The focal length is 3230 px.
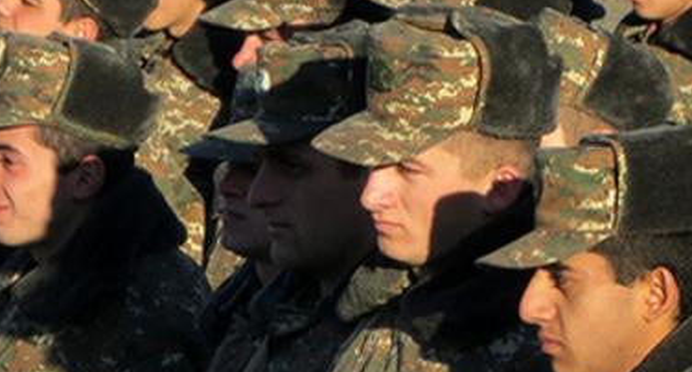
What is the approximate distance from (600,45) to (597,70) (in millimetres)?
93

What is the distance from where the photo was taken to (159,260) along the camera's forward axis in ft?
28.6

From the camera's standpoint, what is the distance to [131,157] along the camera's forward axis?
29.4ft

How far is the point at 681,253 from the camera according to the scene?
20.8 feet

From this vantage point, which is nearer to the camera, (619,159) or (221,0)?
(619,159)

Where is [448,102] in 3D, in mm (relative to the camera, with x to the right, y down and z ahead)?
(230, -189, 7276)

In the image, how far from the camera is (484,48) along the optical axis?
24.0ft

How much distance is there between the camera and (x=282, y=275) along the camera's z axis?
8.22 metres

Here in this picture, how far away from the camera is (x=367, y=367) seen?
732cm

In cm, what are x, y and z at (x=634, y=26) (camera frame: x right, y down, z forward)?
(94, -52, 1056)

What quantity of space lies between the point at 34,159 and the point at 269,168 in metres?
1.05

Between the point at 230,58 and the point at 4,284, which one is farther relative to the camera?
the point at 230,58

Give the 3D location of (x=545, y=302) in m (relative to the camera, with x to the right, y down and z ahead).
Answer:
(0.40, 0.23, 6.40)

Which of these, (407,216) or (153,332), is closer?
(407,216)

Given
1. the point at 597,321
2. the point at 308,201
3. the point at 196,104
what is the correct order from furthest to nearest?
the point at 196,104
the point at 308,201
the point at 597,321

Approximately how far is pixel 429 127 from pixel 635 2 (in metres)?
3.35

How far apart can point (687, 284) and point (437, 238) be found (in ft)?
3.33

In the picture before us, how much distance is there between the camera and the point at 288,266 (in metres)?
7.95

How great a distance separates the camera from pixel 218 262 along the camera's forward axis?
992 cm

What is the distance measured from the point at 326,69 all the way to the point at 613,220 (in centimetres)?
192

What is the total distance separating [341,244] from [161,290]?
0.87 m

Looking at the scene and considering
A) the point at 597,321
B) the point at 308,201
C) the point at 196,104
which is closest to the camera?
the point at 597,321

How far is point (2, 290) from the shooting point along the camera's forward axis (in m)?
9.12
